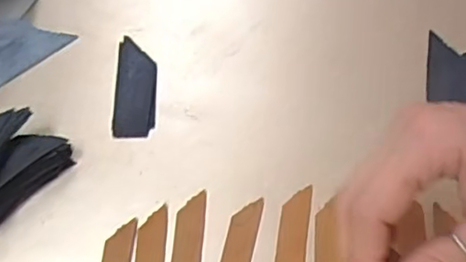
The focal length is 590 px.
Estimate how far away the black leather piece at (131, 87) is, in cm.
37.3
